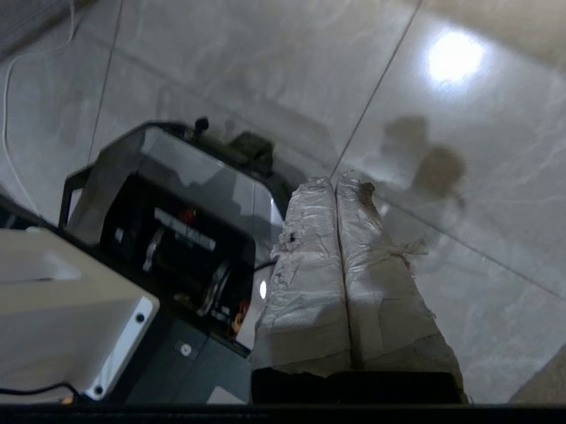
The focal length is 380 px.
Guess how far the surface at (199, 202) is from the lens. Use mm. 664
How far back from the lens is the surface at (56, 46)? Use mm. 935
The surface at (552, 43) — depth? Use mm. 615
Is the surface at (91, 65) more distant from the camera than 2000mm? Nope.
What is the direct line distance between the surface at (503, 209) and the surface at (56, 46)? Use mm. 1071
